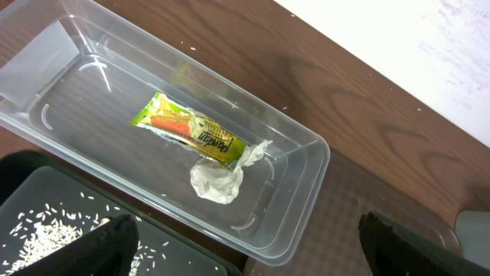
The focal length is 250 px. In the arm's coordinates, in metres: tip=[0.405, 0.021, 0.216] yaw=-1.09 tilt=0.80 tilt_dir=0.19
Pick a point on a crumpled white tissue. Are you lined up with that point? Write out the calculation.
Crumpled white tissue: pixel (217, 182)
Where the gripper would land, going straight down: (194, 219)
Error right in the image ≈ 0.021 m
Error up in the image ≈ 0.041 m
Image right, in the arm's axes = (cos(yaw), sin(yaw)) = (cos(-1.09), sin(-1.09)) = (0.462, -0.887)
Image up, in the arm's axes = (-sin(yaw), cos(yaw)) = (0.887, 0.462)
Move = error right · image right + error up · image up = 0.021 · (0.462, -0.887) + 0.041 · (0.887, 0.462) = (0.046, 0.000) m
New position = tip + move = (0.405, 0.021) + (0.046, 0.000) = (0.451, 0.021) m
Length of the move = √(0.046² + 0.000²) = 0.046 m
Lined up (within 0.02 m)? 0.046 ≥ 0.02, so no
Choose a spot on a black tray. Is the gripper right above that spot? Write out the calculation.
Black tray: pixel (46, 191)
Where the gripper would land, going straight down: (194, 219)
Error right in the image ≈ -0.157 m
Error up in the image ≈ 0.027 m
Image right, in the arm's axes = (cos(yaw), sin(yaw)) = (cos(-1.09), sin(-1.09)) = (0.462, -0.887)
Image up, in the arm's axes = (-sin(yaw), cos(yaw)) = (0.887, 0.462)
Move = error right · image right + error up · image up = -0.157 · (0.462, -0.887) + 0.027 · (0.887, 0.462) = (-0.049, 0.152) m
New position = tip + move = (0.405, 0.021) + (-0.049, 0.152) = (0.356, 0.173) m
Length of the move = √((-0.049)² + 0.152²) = 0.160 m
Lined up (within 0.02 m)? 0.160 ≥ 0.02, so no
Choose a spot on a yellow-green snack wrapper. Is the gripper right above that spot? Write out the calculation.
Yellow-green snack wrapper: pixel (191, 131)
Where the gripper would land, going straight down: (194, 219)
Error right in the image ≈ -0.011 m
Error up in the image ≈ 0.100 m
Image right, in the arm's axes = (cos(yaw), sin(yaw)) = (cos(-1.09), sin(-1.09)) = (0.462, -0.887)
Image up, in the arm's axes = (-sin(yaw), cos(yaw)) = (0.887, 0.462)
Move = error right · image right + error up · image up = -0.011 · (0.462, -0.887) + 0.100 · (0.887, 0.462) = (0.084, 0.056) m
New position = tip + move = (0.405, 0.021) + (0.084, 0.056) = (0.489, 0.077) m
Length of the move = √(0.084² + 0.056²) = 0.101 m
Lined up (within 0.02 m)? 0.101 ≥ 0.02, so no
